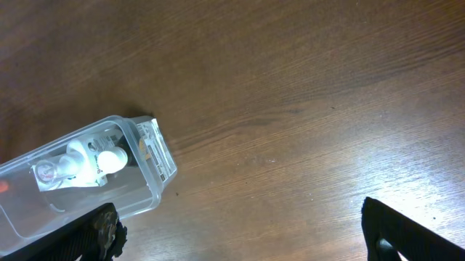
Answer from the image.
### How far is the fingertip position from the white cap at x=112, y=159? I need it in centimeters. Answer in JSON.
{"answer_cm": 23.9}

